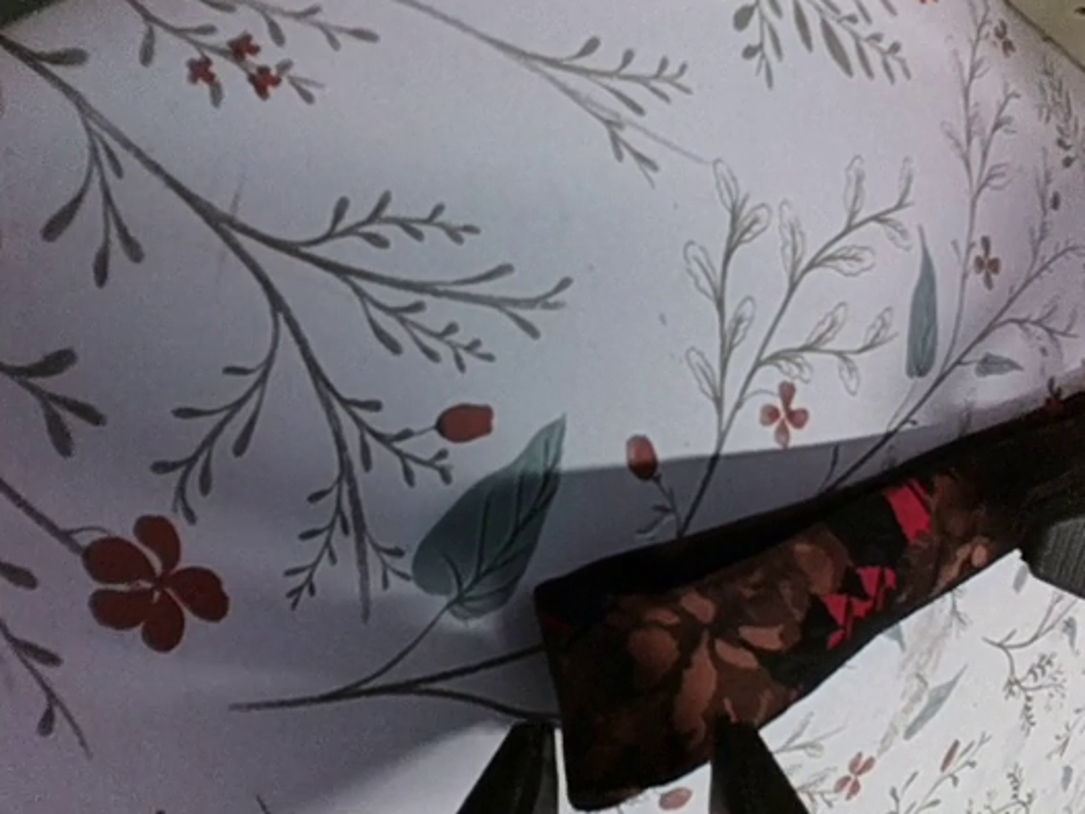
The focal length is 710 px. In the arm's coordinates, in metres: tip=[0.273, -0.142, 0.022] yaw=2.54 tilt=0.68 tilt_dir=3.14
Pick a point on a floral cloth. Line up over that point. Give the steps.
Floral cloth: at (442, 257)
Going straight down, the gripper lands at: (634, 751)
Gap right in the image ≈ -0.019 m
Gap up in the image ≈ 0.070 m
Image right, in the arm's axes = (cos(yaw), sin(yaw)) = (cos(2.54), sin(2.54)) = (-0.824, 0.566)
Image up, in the arm's axes = (-sin(yaw), cos(yaw)) = (-0.566, -0.824)
Move = gap right · image right + gap up · image up = -0.019 · (-0.824, 0.566) + 0.070 · (-0.566, -0.824) = (-0.024, -0.068) m
Target = tip + move = (0.273, -0.142) + (-0.024, -0.068) = (0.249, -0.210) m
Distance to move = √((-0.024)² + (-0.068)²) = 0.072 m
Lined up before the move (within 0.02 m)? 0.072 ≥ 0.02, so no
